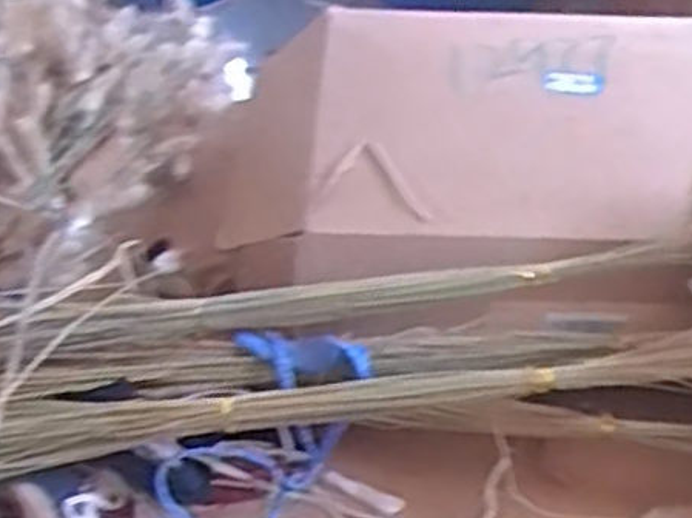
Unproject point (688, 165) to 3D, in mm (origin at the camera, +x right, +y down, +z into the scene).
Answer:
(225, -62, 651)

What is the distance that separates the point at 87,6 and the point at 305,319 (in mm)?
329

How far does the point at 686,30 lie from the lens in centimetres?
72.0

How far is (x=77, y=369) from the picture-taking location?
1.939 ft

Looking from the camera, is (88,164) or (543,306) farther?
(88,164)

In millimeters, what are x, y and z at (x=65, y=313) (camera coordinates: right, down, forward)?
(-159, 32, 603)

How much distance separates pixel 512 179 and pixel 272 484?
237 millimetres

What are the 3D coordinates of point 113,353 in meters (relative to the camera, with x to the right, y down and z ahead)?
(-0.130, 0.054, 0.592)

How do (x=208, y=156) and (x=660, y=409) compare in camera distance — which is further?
(x=208, y=156)

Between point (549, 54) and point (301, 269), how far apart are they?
9.48 inches

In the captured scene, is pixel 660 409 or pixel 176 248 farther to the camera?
pixel 176 248

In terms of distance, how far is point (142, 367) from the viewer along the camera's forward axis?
59.4 cm

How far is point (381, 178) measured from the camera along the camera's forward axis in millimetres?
644

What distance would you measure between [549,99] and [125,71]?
0.964 feet

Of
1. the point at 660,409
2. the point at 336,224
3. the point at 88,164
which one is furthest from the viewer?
the point at 88,164

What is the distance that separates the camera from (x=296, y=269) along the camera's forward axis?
63.1cm

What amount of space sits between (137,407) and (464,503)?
19.2cm

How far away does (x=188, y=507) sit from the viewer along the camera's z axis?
0.58 m

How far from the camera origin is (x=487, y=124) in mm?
659

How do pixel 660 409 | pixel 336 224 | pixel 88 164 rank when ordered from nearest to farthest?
pixel 660 409 → pixel 336 224 → pixel 88 164

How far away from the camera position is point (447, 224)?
2.030 feet

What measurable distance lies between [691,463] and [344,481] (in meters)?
0.20

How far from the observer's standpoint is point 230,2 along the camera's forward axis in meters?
1.97
